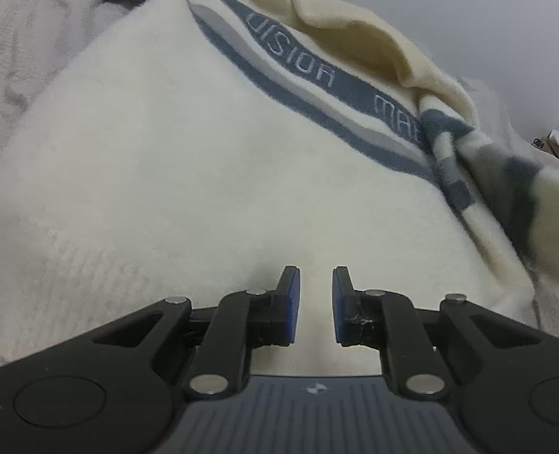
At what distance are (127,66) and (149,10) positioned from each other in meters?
0.08

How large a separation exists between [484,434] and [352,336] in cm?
5.9

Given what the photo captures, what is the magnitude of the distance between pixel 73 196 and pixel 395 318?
14.0 cm

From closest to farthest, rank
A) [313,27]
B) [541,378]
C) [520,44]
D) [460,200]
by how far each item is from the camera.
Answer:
[541,378]
[460,200]
[313,27]
[520,44]

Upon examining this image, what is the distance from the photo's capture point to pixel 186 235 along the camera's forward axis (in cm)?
16.6

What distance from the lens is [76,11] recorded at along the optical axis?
0.29 metres

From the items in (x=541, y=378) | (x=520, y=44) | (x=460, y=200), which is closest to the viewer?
(x=541, y=378)

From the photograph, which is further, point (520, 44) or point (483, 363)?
point (520, 44)

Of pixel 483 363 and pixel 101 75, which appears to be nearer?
pixel 483 363

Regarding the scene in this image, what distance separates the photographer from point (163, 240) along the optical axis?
158 mm

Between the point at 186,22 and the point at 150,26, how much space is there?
0.115 feet

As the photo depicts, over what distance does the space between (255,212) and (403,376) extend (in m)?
0.14

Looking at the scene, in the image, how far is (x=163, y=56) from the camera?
0.22 metres

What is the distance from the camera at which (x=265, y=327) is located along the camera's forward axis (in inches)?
4.00

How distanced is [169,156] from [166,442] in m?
0.16

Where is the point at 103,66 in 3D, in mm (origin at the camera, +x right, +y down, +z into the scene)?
(-113, -96, 195)

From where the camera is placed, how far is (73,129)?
16.3 centimetres

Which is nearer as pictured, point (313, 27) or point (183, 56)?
point (183, 56)

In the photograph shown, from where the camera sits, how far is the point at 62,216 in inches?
5.50

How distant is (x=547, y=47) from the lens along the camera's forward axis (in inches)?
34.05

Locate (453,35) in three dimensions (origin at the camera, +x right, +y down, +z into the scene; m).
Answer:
(0.557, -0.616, 0.975)

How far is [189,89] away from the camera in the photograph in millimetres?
219

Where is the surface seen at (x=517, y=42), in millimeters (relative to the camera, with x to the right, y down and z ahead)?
(768, -593, 903)
